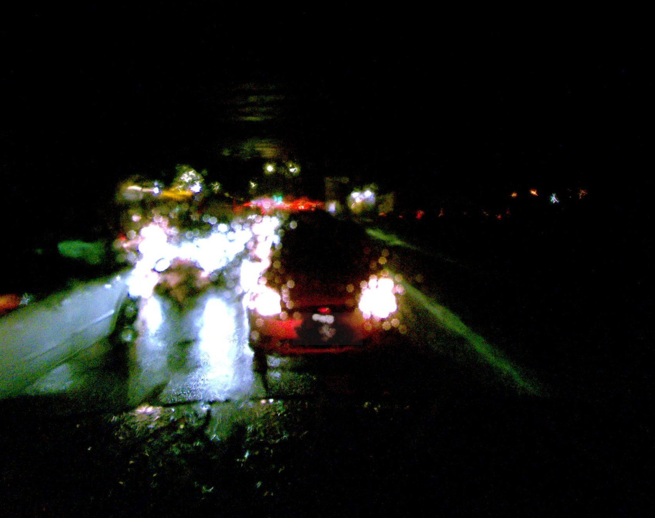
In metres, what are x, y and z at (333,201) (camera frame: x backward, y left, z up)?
(-49.20, -0.84, 8.05)

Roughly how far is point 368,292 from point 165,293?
5822mm

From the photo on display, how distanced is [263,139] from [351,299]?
14.1 meters

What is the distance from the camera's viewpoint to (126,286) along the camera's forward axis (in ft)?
14.5

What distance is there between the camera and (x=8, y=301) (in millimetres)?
2682

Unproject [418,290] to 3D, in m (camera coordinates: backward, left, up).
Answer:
(-6.87, -1.72, -0.57)

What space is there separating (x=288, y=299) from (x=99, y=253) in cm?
238

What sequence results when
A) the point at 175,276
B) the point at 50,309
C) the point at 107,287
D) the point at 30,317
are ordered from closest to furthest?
the point at 30,317
the point at 50,309
the point at 107,287
the point at 175,276

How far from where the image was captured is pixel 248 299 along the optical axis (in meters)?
4.05

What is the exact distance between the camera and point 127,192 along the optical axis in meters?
21.7

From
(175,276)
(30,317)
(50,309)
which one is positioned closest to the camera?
(30,317)

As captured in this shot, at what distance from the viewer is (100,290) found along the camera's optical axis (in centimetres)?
393

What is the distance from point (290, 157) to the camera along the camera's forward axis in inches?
855

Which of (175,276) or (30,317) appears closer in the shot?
(30,317)

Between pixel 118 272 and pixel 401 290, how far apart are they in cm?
492

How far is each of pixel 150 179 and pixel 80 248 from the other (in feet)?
77.6

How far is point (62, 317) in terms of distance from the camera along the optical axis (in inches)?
129

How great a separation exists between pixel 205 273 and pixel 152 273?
3.64 feet

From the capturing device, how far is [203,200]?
1702 centimetres

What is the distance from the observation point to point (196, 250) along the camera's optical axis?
326 inches

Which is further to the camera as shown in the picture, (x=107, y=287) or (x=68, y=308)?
(x=107, y=287)

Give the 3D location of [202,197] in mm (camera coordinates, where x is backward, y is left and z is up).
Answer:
(-16863, 6077, 2981)
